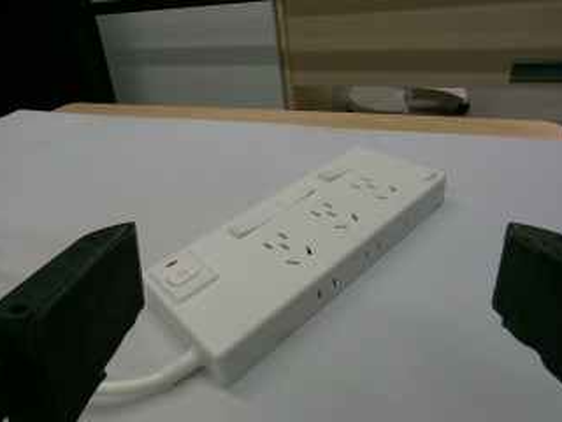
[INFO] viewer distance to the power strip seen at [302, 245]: 23.8 centimetres
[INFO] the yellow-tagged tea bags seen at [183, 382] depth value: no yellow-tagged tea bags visible
